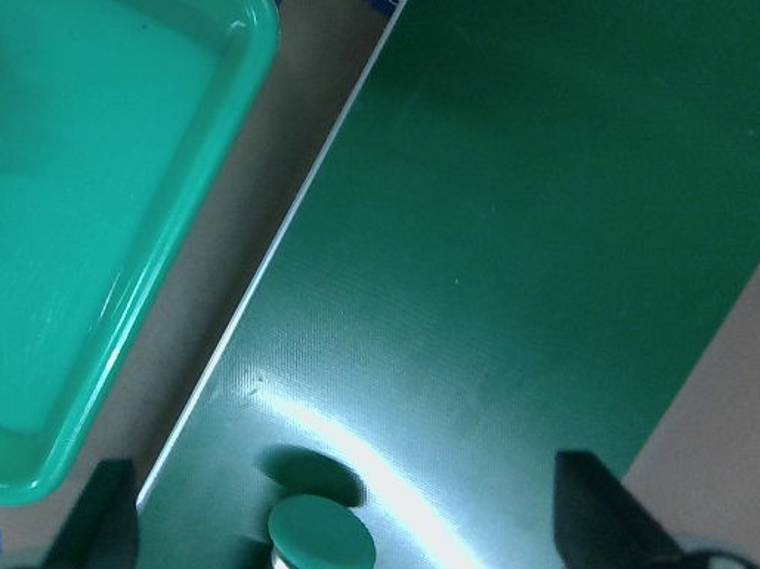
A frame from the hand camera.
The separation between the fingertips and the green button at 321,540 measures 8.6cm.
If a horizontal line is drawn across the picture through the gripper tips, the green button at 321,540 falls below it.
